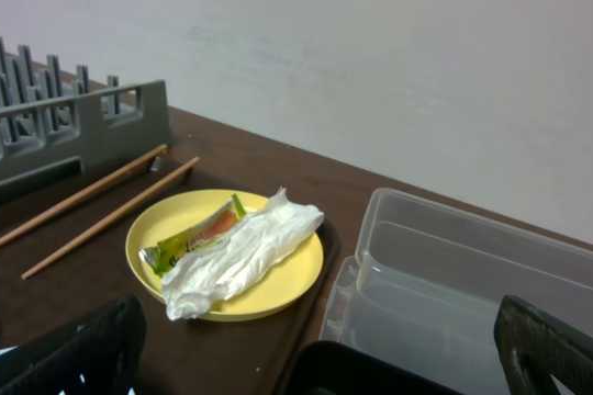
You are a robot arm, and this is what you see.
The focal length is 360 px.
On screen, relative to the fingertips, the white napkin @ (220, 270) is higher.
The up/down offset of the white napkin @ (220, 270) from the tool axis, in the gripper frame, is 12 cm down.
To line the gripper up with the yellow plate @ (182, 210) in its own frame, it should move 15 cm left and 10 cm down.
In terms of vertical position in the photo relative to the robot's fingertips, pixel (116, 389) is further down.
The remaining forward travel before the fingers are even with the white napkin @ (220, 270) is 18 cm.
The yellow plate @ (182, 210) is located 33 cm from the end effector's fingertips.
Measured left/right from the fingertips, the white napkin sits 8 cm left.
